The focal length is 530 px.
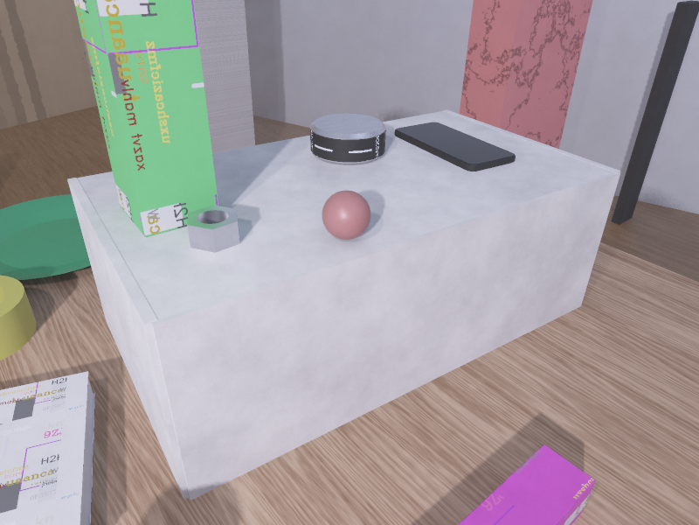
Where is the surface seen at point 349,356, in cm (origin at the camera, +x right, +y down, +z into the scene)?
(0.0, 8.1, 46.1)

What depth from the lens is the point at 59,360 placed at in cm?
56.9

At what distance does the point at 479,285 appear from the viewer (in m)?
0.523

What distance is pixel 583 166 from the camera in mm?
592

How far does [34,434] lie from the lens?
1.467 feet

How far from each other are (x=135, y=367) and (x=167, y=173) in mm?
176

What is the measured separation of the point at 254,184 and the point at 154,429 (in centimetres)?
24.9

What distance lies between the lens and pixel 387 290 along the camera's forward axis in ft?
1.477

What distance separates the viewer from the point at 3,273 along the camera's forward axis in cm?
68.8

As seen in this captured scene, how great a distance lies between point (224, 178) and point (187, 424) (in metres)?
0.257

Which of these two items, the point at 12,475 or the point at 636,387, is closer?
the point at 12,475

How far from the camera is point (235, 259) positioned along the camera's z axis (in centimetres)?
40.9

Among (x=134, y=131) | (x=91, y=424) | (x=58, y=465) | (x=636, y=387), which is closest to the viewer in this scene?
(x=134, y=131)

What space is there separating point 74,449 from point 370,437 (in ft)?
0.815

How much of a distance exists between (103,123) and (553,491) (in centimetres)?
45.6

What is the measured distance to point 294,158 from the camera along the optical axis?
597 mm

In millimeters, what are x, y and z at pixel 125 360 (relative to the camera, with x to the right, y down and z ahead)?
(-229, 99, 545)

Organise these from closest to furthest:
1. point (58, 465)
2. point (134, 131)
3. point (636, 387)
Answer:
point (134, 131), point (58, 465), point (636, 387)

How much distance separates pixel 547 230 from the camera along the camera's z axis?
21.56 inches

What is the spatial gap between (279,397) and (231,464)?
0.068 metres

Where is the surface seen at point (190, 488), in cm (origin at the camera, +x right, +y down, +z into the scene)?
(-12.7, 17.9, 42.4)

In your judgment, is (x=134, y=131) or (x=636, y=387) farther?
(x=636, y=387)
